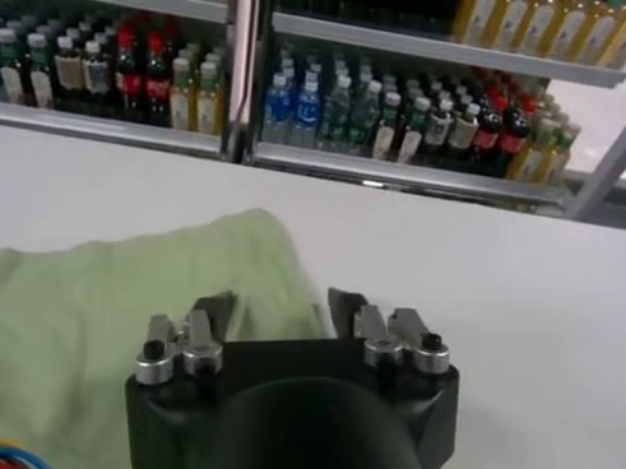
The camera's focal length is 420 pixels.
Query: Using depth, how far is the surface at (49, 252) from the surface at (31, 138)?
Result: I get 12.8 cm.
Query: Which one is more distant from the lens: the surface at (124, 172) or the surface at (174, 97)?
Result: The surface at (174, 97).
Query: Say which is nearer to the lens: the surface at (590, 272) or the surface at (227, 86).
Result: The surface at (590, 272) is closer.
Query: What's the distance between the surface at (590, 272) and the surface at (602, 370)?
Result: ~9.1 cm
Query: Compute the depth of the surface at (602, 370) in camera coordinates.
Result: That's 24.0 cm.
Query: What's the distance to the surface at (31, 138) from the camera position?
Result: It's roughly 30.2 cm from the lens.
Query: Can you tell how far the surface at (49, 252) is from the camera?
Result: It's about 22.6 cm away.
